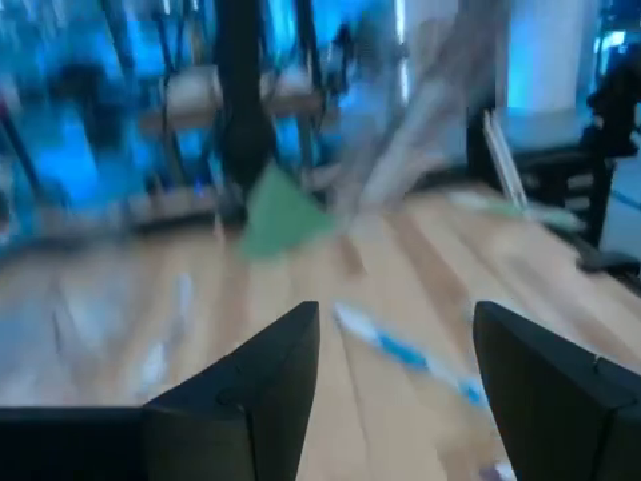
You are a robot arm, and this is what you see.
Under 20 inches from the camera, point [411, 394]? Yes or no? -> Yes.
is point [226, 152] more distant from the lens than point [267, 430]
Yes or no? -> Yes.
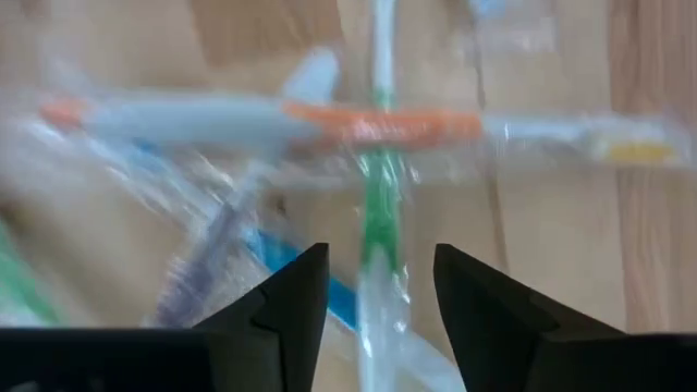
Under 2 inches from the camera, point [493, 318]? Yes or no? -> No.
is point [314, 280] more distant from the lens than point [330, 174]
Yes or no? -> No.
